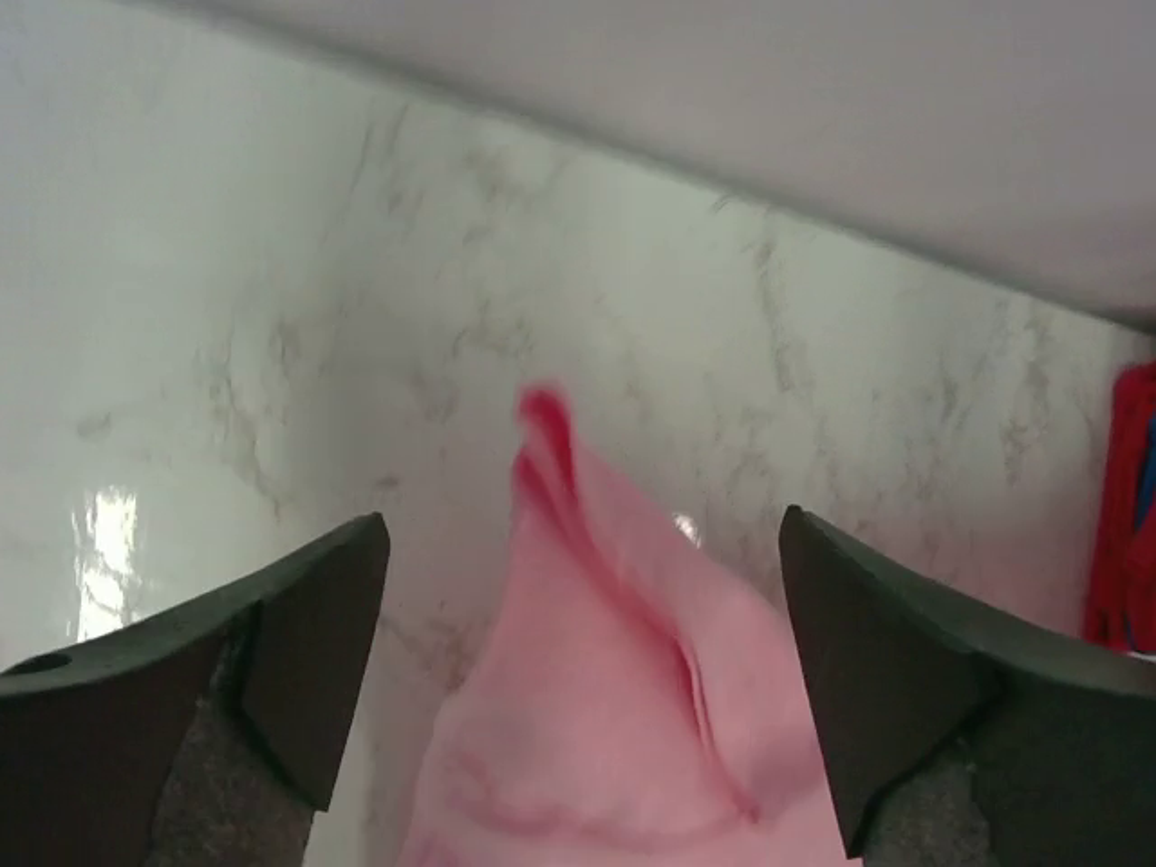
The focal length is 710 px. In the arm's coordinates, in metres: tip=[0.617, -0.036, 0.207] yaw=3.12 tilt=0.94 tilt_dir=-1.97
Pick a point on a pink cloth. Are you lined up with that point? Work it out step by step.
Pink cloth: at (627, 727)
Going straight down, the gripper lands at: (389, 466)
Offset right in the image: about 0.116 m
Offset up in the image: about -0.138 m
Image right, in the arm's axes = (cos(yaw), sin(yaw)) = (cos(3.12), sin(3.12)) = (-1.000, 0.022)
Image up, in the arm's axes = (-sin(yaw), cos(yaw)) = (-0.022, -1.000)
Move = offset right * image right + offset up * image up = 0.116 * (-1.000, 0.022) + (-0.138) * (-0.022, -1.000) = (-0.113, 0.141) m
Target = tip + move = (0.617, -0.036) + (-0.113, 0.141) = (0.504, 0.105) m
Length of the move = sqrt((-0.113)^2 + 0.141^2) = 0.181 m
Lined up (within 0.02 m)? 0.181 >= 0.02, so no
